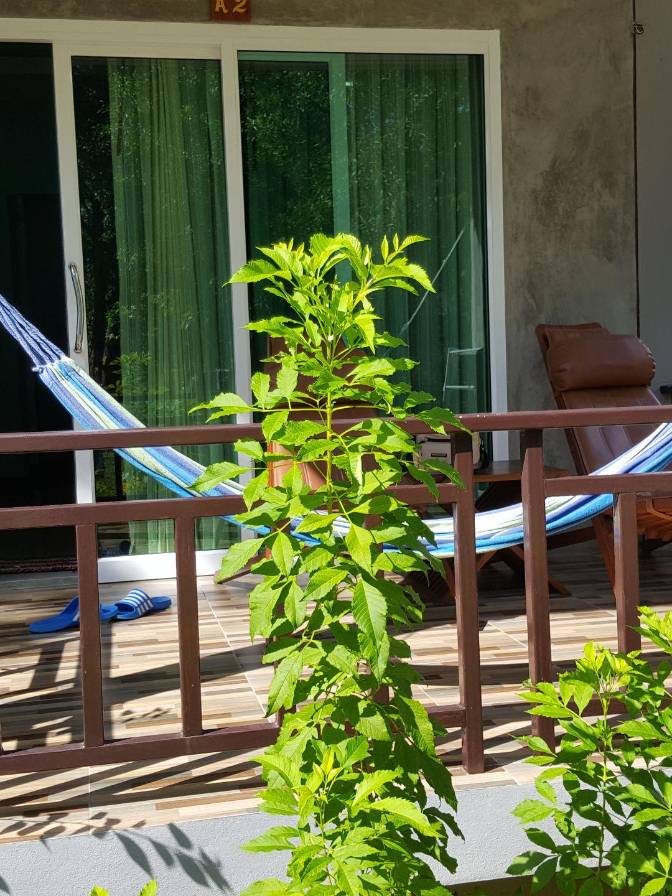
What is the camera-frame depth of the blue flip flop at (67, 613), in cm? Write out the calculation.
Opposite edges: (28, 627), (116, 607)
True size across the view ≈ 32.5 cm
Apparent size = √((116 - 28)² + (627 - 607)²) = 90 px
Focal length ≈ 1150 px
Distance = focal length · true size / apparent size = 1150 · 32.5 / 90 = 415.3 cm
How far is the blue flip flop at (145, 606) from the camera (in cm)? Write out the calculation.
Opposite edges: (112, 618), (170, 599)
True size across the view ≈ 22.9 cm
Apparent size = √((170 - 112)² + (618 - 599)²) = 61 px
Distance = focal length · true size / apparent size = 1150 · 22.9 / 61 = 431.7 cm
